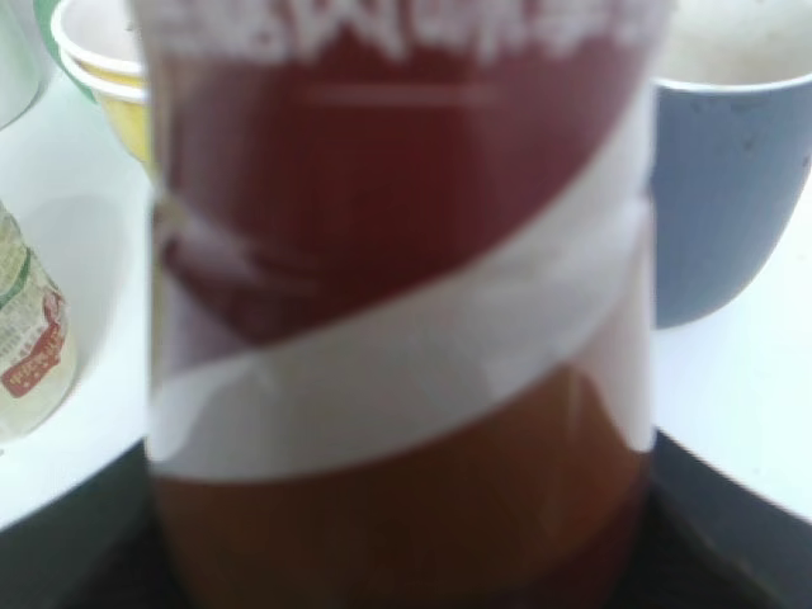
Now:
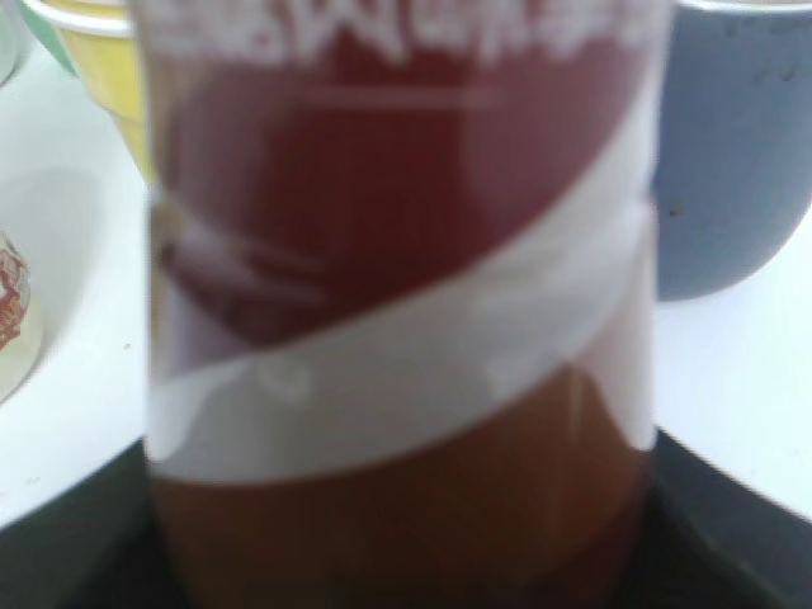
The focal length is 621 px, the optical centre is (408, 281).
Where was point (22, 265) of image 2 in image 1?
[60, 298]
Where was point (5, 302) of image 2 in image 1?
[48, 334]
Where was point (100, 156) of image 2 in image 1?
[122, 185]
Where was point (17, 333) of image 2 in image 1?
[57, 360]
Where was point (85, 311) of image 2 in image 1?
[114, 336]
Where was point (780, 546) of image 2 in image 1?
on the gripper
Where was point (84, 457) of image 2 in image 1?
hidden
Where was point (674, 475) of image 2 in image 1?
on the gripper
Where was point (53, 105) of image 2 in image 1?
[76, 133]
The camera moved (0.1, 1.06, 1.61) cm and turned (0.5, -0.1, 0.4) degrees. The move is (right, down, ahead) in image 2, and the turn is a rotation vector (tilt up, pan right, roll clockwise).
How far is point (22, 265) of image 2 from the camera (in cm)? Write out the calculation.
In image 1: (60, 298)
Lens distortion: small
Corrected for the turn = (60, 298) rotated by (-0.5, 0.1, -0.4) degrees = (61, 306)
Parallax in y = 306 - 265 = 41 px
Pixels from centre = 306 - 281 = 25 px
Depth = (focal length · move down - pixels from centre · move ahead) / parallax = (621 · 1.06 - 25 · 1.61) / 41 = (658.26 - 40.25) / 41 = 618.01 / 41 = 15.1 cm
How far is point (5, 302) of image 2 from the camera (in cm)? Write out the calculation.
In image 1: (48, 334)
Lens distortion: small
Corrected for the turn = (48, 334) rotated by (-0.5, 0.1, -0.4) degrees = (50, 342)
Parallax in x = 50 - 5 = 45 px
Pixels from centre = 50 - 408 = -358 px
Depth = (focal length · move right - pixels from centre · move ahead) / parallax = (621 · 0.1 - (-358) · 1.61) / 45 = (62.1 - (-576.38)) / 45 = 638.48 / 45 = 14.2 cm
